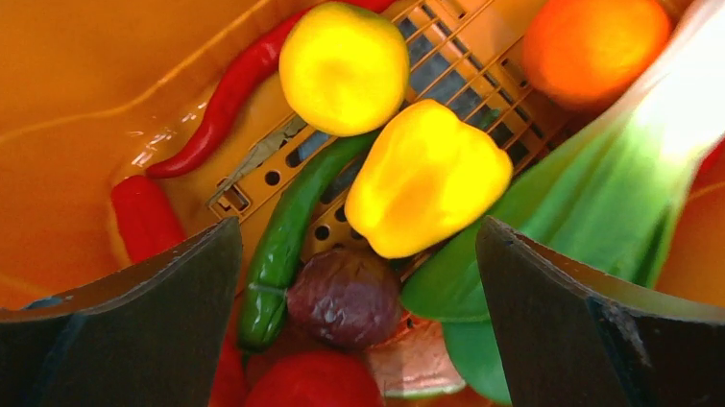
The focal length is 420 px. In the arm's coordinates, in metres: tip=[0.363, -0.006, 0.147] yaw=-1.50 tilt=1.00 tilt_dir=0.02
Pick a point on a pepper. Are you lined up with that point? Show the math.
Pepper: pixel (426, 179)
Going straight down, the gripper lands at: (348, 223)
Error right in the picture ≈ 0.039 m
Error up in the picture ≈ 0.022 m
Picture right, in the arm's axes = (cos(yaw), sin(yaw)) = (cos(-1.50), sin(-1.50)) = (0.071, -0.997)
Picture up, in the arm's axes = (-sin(yaw), cos(yaw)) = (0.997, 0.071)
Move = error right * picture right + error up * picture up = 0.039 * (0.071, -0.997) + 0.022 * (0.997, 0.071) = (0.025, -0.037) m
Goal = tip + move = (0.363, -0.006) + (0.025, -0.037) = (0.388, -0.043) m
Length of the move = sqrt(0.025^2 + (-0.037)^2) = 0.045 m
Lined up (within 0.02 m)? 0.045 >= 0.02, so no
